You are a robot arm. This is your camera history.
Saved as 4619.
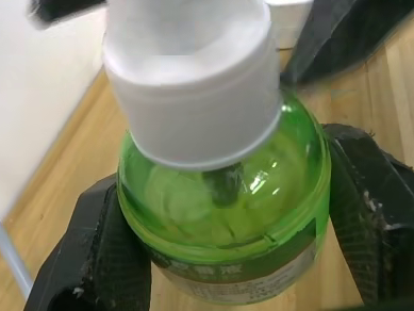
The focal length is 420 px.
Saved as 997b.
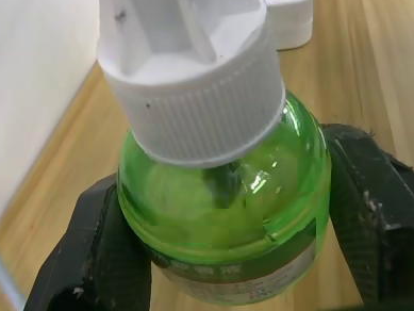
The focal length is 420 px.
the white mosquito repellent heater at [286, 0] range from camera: 32.2 cm
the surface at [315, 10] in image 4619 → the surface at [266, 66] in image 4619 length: 2.0 cm
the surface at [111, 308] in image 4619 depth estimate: 6.7 cm
